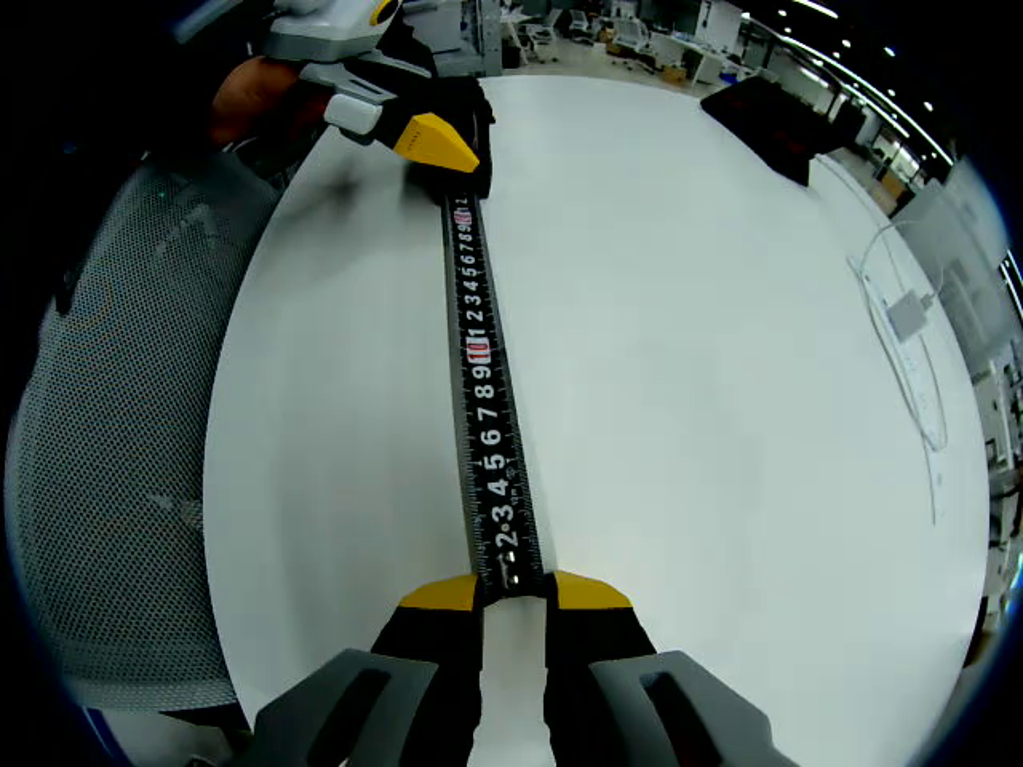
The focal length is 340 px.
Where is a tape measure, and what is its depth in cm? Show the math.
Location: (491, 462)
Edge pixels: (455, 400), (512, 391)
Size in pixels = √((512 − 455)² + (400 − 391)²) = 58 px
True size ≈ 2.2 cm
Depth = focal length × true size ÷ size in pixels = 340 × 2.2 ÷ 58 = 12.9 cm
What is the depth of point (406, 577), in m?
0.13
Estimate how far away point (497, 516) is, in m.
0.11
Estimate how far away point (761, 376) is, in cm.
15.8
